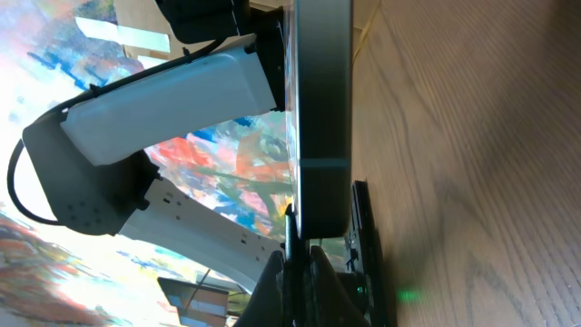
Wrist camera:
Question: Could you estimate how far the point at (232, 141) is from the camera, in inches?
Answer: about 40.4 inches

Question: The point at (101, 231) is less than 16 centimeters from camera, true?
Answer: no

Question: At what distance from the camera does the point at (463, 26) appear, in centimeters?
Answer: about 35.0 centimeters

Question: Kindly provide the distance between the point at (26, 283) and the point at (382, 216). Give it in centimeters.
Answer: about 282.9 centimeters

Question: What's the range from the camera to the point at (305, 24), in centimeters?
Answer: about 6.1 centimeters

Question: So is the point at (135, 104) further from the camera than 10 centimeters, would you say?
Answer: yes

